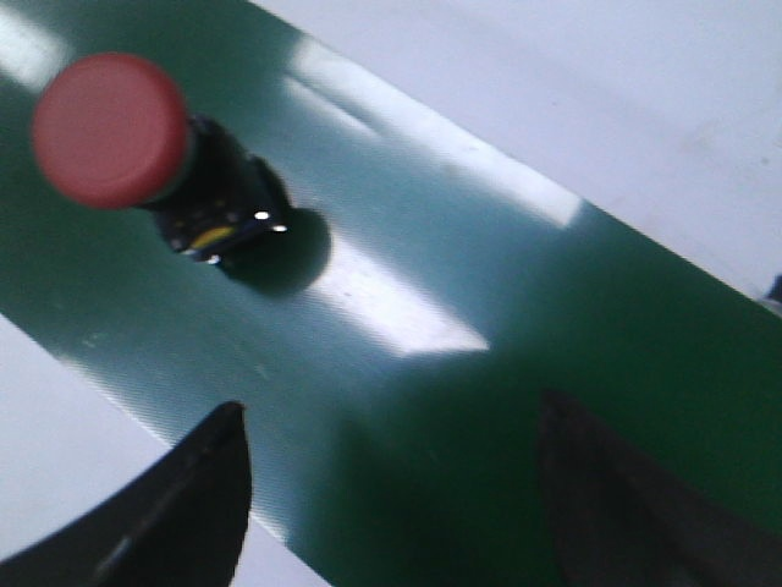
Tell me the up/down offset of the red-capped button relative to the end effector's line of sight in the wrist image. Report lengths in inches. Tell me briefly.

Moving 2 in up aligns it.

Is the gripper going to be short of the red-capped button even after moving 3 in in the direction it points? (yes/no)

no

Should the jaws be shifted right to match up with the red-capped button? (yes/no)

no

